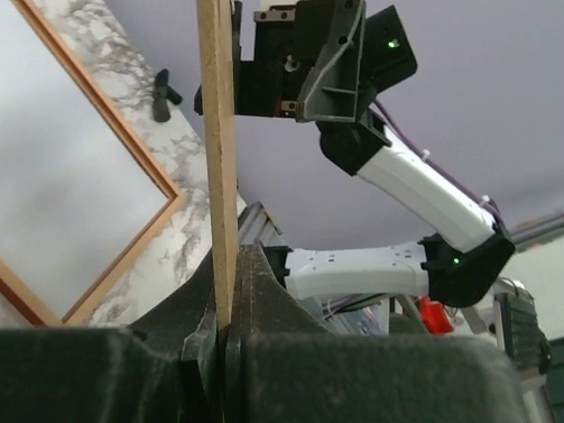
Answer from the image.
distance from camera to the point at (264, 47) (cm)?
About 40.0 cm.
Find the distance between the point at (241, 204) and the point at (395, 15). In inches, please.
About 22.1 in apart.
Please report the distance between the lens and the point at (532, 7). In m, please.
Somewhere near 0.687 m.
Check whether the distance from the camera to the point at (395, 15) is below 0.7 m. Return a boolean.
true
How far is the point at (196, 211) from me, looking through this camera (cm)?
The point at (196, 211) sits about 77.9 cm away.
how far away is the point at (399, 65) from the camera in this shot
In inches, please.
Close to 17.2 in.
